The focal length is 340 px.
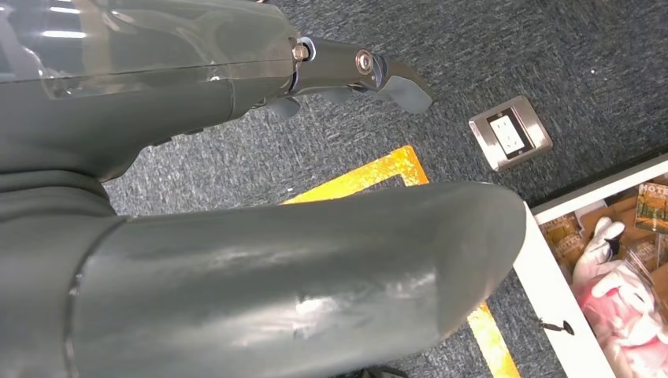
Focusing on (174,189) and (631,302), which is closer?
(631,302)

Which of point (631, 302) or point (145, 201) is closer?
point (631, 302)

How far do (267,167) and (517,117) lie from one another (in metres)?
0.550

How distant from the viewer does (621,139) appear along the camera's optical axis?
26.10 inches

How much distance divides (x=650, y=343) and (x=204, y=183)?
90.2 cm

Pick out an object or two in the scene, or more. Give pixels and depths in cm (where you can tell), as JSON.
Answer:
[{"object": "white bin", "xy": [552, 276]}, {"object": "floor socket", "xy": [510, 132], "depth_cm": 70.1}]

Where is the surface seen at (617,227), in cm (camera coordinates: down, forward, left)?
(6.4, 61.0, -51.1)

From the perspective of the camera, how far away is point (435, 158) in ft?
2.366

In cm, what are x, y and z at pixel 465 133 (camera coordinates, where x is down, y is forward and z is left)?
(-12.4, 71.7, -27.3)

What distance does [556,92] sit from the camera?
695 mm

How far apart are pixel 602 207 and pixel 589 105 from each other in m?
0.210

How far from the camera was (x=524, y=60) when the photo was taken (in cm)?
71.5

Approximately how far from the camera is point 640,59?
2.218ft

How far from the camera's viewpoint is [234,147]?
31.62 inches

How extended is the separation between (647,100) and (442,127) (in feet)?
1.300

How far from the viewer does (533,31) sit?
2.357 ft

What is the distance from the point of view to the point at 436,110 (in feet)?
2.406
